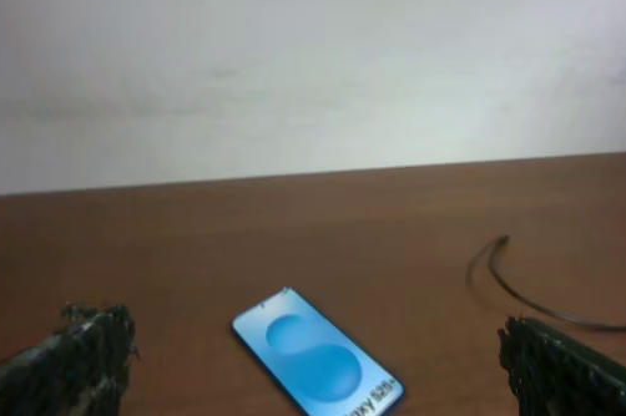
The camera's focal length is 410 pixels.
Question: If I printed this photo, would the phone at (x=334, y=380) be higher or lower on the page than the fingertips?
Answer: Lower

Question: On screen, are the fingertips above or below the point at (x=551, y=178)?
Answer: Below

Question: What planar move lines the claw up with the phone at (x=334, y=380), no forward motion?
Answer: Right 0.007 m, down 0.213 m

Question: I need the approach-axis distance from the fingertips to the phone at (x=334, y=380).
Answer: 0.159 m

